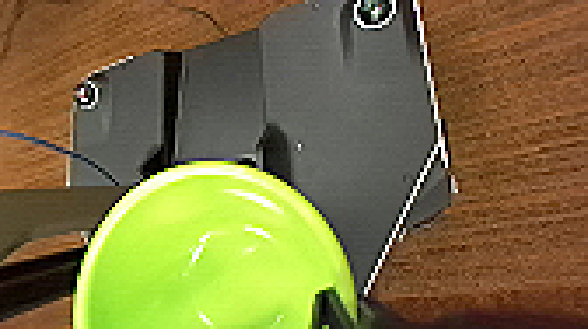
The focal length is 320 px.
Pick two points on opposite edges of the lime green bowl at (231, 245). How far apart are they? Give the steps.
Actual size ~ 11.4 cm
Edge pixels: (89, 245), (337, 245)
Size in the image = 337 - 89 = 248 px
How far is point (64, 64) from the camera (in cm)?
90.5
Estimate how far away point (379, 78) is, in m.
0.420
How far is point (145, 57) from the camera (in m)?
0.581
